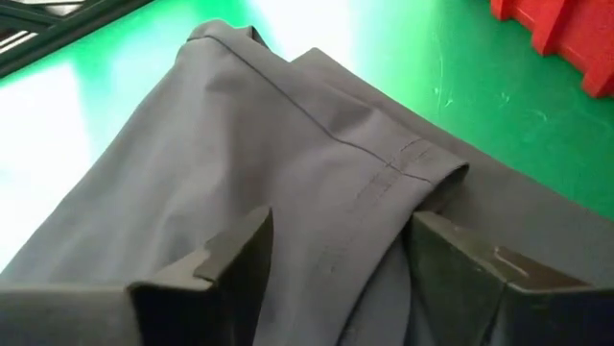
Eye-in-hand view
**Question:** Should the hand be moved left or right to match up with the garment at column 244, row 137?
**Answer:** Left.

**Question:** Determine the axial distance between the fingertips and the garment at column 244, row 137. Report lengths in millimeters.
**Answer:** 85mm.

